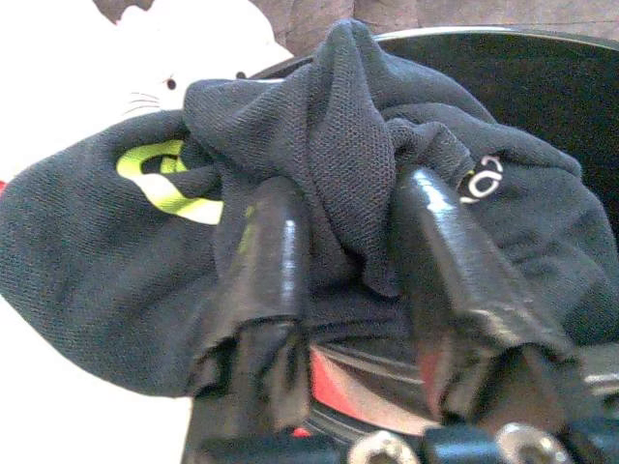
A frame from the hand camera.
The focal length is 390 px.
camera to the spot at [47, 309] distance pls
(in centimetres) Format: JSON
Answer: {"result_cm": 9.0}
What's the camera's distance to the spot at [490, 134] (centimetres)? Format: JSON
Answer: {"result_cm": 12.9}
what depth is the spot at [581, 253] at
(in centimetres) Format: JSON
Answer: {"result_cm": 13.3}
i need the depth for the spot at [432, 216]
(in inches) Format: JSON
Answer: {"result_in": 2.8}
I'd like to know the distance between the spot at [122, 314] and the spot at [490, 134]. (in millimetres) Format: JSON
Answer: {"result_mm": 123}
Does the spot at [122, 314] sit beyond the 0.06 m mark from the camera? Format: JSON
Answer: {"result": true}
